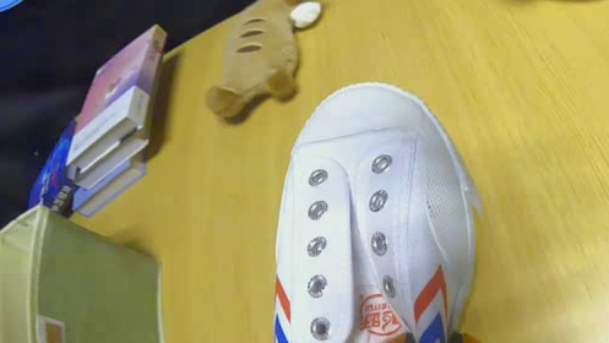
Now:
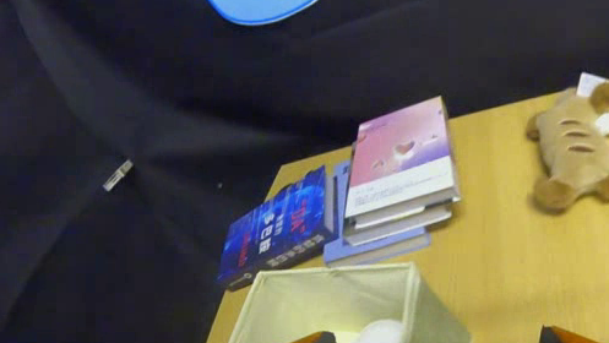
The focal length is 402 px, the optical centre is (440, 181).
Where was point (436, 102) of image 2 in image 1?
[151, 31]
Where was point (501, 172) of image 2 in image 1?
[206, 88]
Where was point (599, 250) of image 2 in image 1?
[267, 156]
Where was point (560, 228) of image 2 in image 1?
[239, 137]
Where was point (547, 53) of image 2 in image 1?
out of view
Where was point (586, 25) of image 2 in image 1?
out of view
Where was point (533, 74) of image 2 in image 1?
out of view
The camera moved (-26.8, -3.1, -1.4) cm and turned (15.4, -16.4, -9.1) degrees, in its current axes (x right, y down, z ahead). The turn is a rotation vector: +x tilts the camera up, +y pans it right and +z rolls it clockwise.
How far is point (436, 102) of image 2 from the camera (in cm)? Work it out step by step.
In image 1: (151, 31)
Lens distortion: too large to triangulate
Depth by eye ~ 69.2 cm
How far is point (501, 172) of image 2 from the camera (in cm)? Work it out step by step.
In image 1: (206, 88)
Lens distortion: too large to triangulate
Depth by eye ~ 63.7 cm
